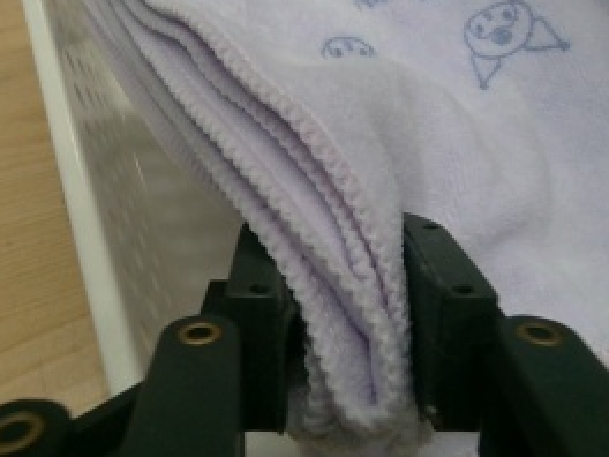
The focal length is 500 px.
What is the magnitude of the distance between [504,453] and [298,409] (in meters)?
0.03

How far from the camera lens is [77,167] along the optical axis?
0.11m

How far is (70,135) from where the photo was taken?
115 millimetres

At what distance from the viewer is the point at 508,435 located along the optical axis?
2.65 inches

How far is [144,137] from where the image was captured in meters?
0.22

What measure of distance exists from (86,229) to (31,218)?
0.383 ft

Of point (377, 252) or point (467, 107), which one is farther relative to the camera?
point (467, 107)

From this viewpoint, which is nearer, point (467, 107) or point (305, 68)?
point (305, 68)

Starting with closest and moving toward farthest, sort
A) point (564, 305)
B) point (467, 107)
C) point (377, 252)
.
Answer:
point (377, 252), point (564, 305), point (467, 107)

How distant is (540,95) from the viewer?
14.9 cm

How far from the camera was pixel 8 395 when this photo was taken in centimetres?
16.6

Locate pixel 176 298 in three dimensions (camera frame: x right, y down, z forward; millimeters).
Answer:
(-47, 26, 181)

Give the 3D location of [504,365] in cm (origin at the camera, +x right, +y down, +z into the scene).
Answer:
(2.7, 1.8, 6.8)

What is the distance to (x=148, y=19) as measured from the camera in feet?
0.32

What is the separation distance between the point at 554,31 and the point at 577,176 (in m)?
0.06

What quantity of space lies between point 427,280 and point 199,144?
0.159ft

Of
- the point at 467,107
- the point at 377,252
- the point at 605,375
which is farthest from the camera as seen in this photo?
the point at 467,107

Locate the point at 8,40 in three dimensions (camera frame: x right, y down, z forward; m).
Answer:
(-0.154, -0.098, 0.252)

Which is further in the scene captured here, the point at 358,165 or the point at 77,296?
the point at 77,296

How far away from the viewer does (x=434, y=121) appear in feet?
0.40

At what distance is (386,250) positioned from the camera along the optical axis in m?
0.09

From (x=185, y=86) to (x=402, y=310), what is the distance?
57 millimetres

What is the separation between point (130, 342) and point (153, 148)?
0.14m
